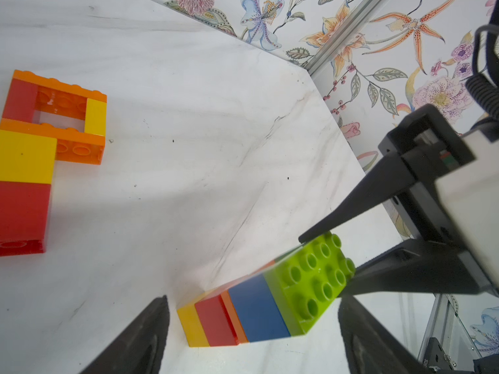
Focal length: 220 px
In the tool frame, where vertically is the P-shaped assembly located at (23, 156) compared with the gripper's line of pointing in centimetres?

3.3 cm up

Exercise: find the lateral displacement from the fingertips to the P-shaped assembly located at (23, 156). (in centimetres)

16.6 cm to the left

